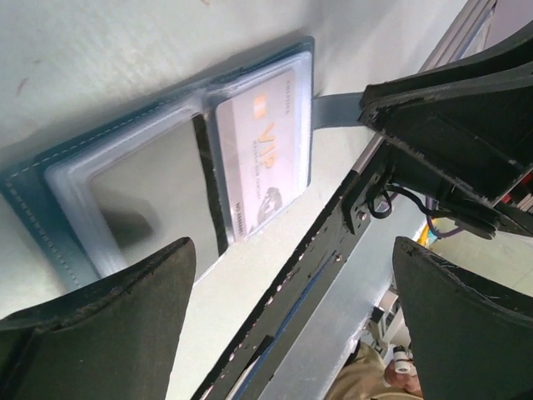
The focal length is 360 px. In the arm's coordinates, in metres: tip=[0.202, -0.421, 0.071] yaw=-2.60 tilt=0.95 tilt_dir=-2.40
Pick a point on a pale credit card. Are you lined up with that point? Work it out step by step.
Pale credit card: at (256, 116)
Spot straight below the gripper: (212, 200)
Offset right in the picture ≈ 0.035 m
Offset up in the picture ≈ 0.029 m
Picture right, in the arm's axes = (cos(yaw), sin(yaw)) = (cos(-2.60), sin(-2.60)) = (-0.857, -0.516)
Picture up, in the arm's axes = (-sin(yaw), cos(yaw)) = (0.516, -0.857)
Move = offset right × picture right + offset up × picture up = 0.035 × (-0.857, -0.516) + 0.029 × (0.516, -0.857) = (-0.015, -0.043) m
Target = tip + move = (0.202, -0.421) + (-0.015, -0.043) = (0.187, -0.464) m
Distance to move = √((-0.015)² + (-0.043)²) = 0.046 m
Lined up (within 0.02 m)? 0.046 ≥ 0.02, so no
